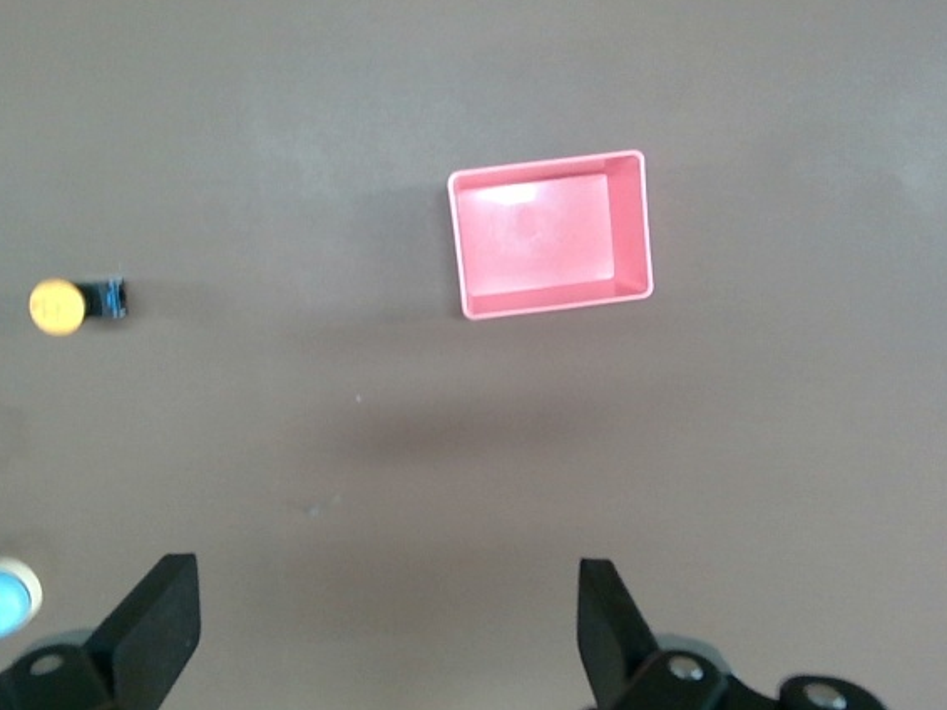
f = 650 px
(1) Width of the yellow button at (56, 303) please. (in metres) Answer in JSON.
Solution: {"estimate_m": 0.039}
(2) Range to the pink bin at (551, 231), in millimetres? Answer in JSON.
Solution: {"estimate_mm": 539}
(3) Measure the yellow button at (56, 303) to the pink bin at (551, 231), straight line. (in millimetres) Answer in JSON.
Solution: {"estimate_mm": 385}
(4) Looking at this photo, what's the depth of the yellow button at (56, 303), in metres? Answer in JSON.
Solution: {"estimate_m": 0.471}
